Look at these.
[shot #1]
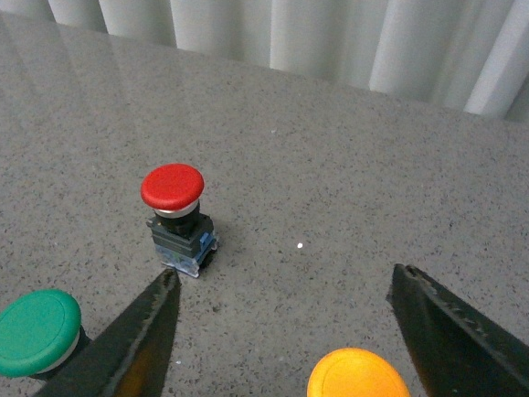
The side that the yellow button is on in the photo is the right.
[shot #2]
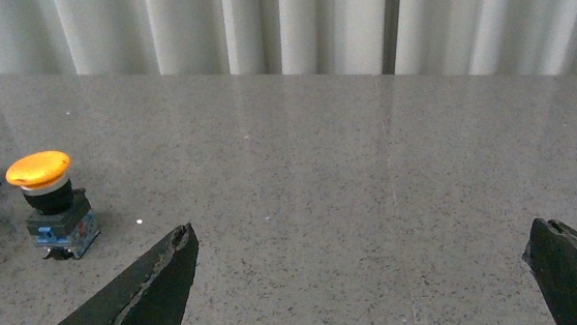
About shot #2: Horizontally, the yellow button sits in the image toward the left.
